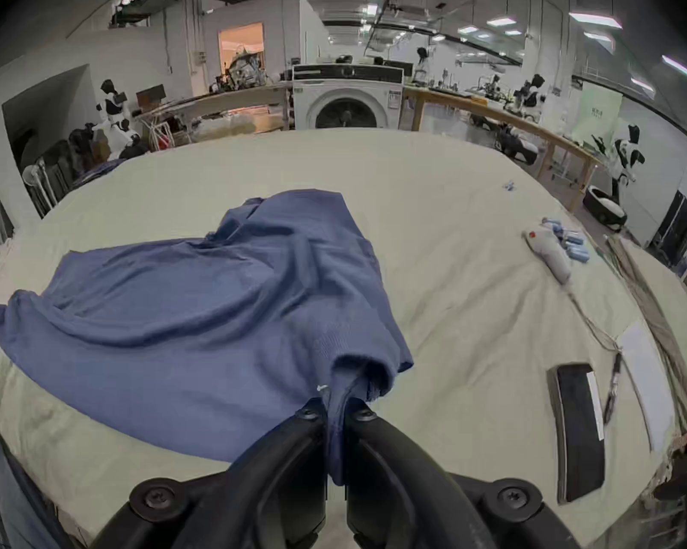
The estimated depth of the surface at (443, 139) from the camera is 0.804 m.
Of the surface at (532, 296) and the surface at (422, 335), the one in front from the camera's view is the surface at (422, 335).
The surface at (548, 253) sits 0.327 m from the camera.
Between the surface at (458, 330) and the surface at (175, 212), the one that comes first in depth is the surface at (458, 330).
The depth of the surface at (264, 141) is 0.708 m.
The actual distance between the surface at (264, 141) and the surface at (175, 212) is close to 0.444 m.
